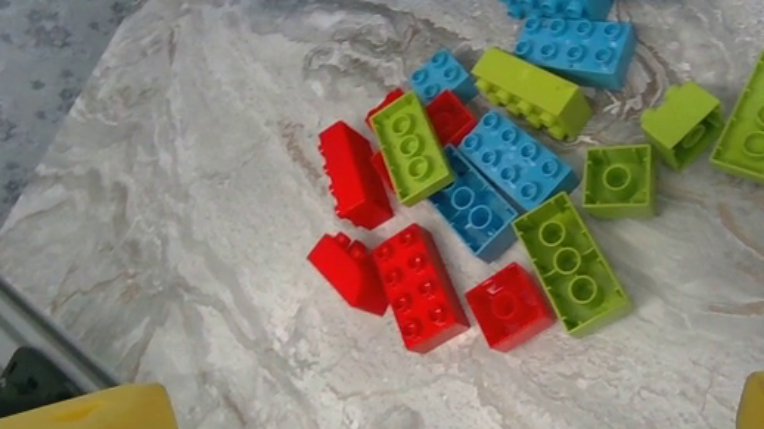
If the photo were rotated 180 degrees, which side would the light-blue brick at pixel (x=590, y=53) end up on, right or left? left
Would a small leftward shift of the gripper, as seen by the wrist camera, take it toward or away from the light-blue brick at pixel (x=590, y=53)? away from
